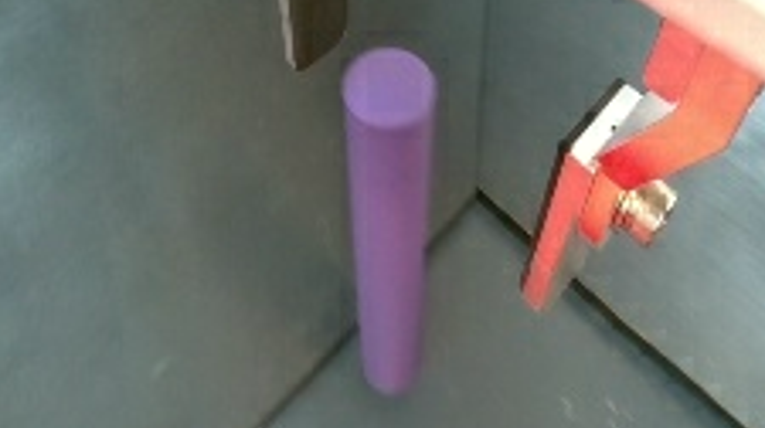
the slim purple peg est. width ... 29 mm
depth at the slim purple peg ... 186 mm
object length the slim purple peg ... 147 mm
